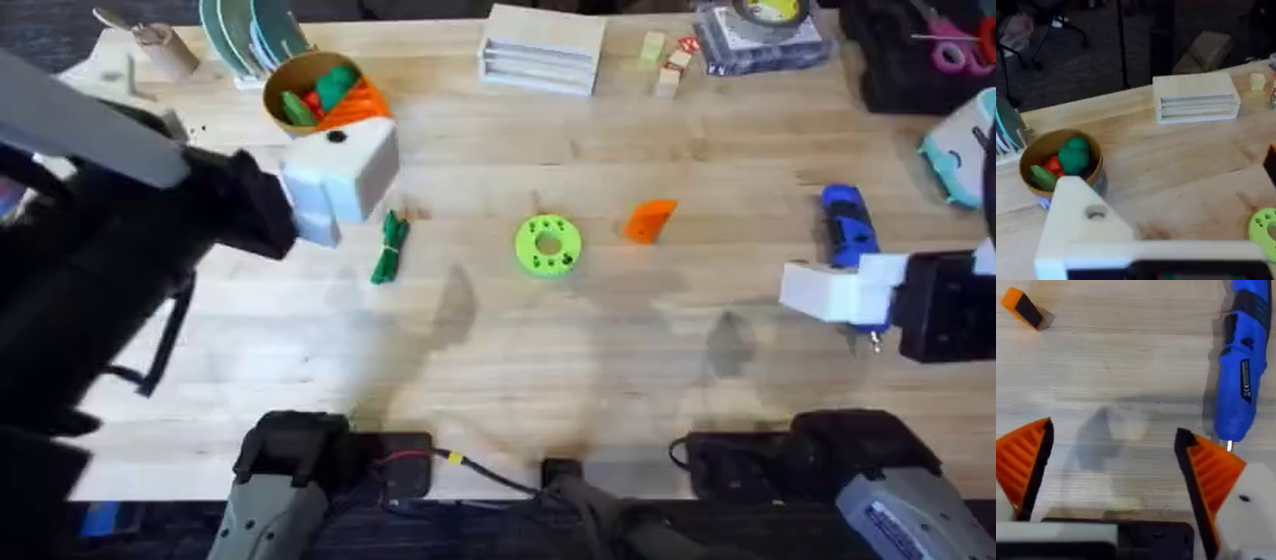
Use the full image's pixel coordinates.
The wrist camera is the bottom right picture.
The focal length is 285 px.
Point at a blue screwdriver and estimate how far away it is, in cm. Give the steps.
Location: (1245, 357)
Edges: (1219, 359), (1265, 364)
Size in the image = √((1265 - 1219)² + (364 - 359)²) = 46 px
True size ≈ 5.2 cm
Distance = focal length · true size / size in the image = 285 · 5.2 / 46 = 32.2 cm
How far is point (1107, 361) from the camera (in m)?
0.367
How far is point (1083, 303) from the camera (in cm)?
36.5
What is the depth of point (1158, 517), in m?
0.372
